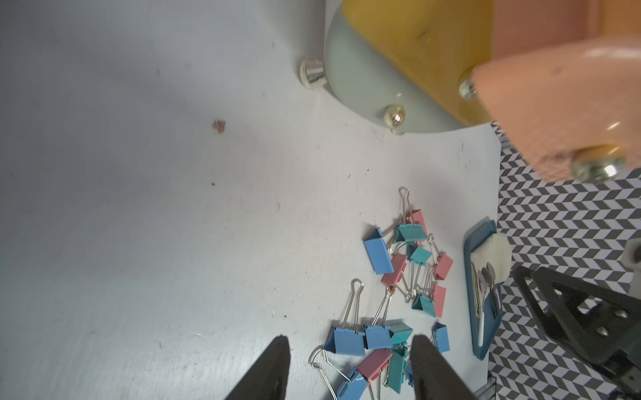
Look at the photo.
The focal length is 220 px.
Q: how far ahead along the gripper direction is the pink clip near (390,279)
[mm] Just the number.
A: 184
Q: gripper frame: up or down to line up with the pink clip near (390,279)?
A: down
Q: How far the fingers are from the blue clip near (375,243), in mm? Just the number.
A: 201
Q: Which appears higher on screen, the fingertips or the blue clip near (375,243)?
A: the blue clip near (375,243)
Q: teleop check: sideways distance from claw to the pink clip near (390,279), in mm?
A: right by 75
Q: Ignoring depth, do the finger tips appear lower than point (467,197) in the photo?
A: yes
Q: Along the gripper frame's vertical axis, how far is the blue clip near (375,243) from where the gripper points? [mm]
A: down by 76
